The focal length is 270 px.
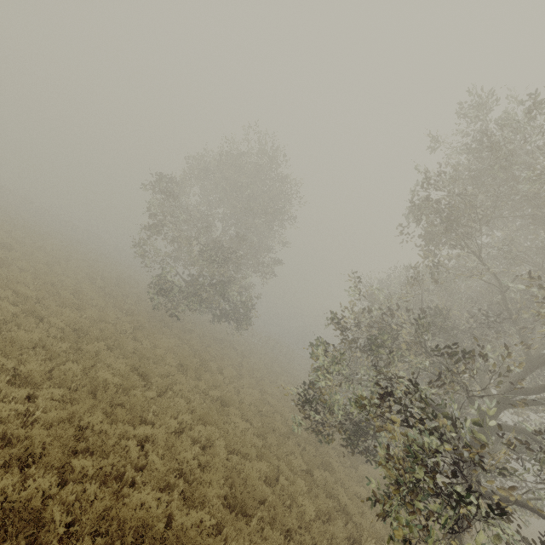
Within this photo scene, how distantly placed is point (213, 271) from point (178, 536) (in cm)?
1591

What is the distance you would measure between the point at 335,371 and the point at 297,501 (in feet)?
12.5

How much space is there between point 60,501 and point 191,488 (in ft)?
9.60

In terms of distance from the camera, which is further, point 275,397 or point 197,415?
point 275,397

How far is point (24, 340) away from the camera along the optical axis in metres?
8.30

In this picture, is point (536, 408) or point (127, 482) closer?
point (127, 482)

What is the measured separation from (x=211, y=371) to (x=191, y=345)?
2.77 m

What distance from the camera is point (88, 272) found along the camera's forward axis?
21.8m

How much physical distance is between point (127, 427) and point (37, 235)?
26391mm

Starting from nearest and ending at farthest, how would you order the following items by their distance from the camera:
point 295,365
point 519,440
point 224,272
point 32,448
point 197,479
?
point 32,448
point 519,440
point 197,479
point 224,272
point 295,365

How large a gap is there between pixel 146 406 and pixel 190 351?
7.83m

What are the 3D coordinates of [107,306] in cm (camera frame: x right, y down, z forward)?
(-982, 200, 1623)

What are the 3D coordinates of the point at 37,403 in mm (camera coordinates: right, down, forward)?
(-5579, 3109, 6480)

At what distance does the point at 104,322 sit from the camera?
13.4 m

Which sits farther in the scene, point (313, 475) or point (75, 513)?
point (313, 475)

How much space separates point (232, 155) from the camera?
72.2 ft

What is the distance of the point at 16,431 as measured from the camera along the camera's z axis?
18.0 ft

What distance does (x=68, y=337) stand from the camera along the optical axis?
9617mm

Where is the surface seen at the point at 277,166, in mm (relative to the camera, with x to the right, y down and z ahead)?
(347, -7860, 20203)

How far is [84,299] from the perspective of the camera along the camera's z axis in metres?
15.0

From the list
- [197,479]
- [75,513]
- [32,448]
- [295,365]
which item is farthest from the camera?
[295,365]

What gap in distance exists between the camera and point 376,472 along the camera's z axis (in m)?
13.5
